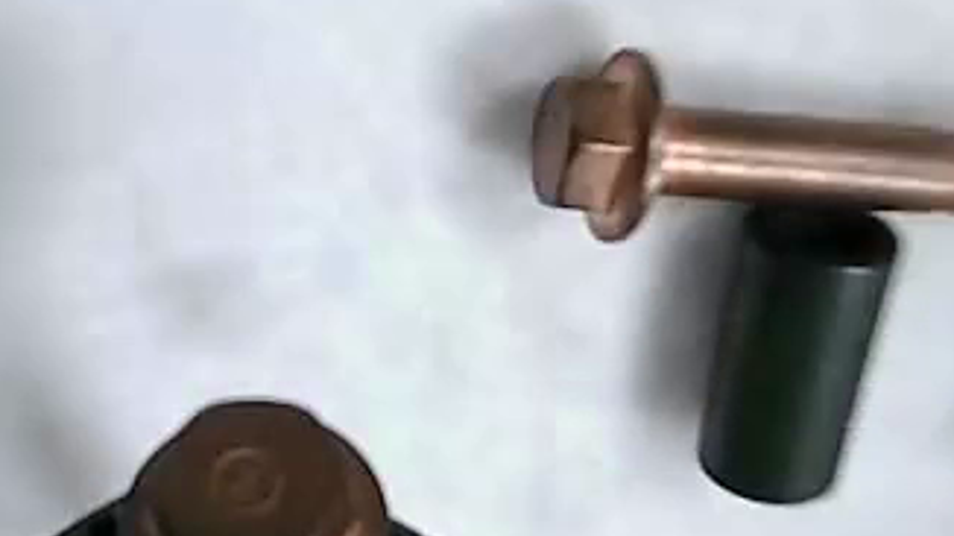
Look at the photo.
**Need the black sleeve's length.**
around 3.8 cm

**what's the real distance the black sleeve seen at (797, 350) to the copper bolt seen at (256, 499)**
around 7.9 cm

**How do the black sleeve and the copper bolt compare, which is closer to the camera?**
the copper bolt

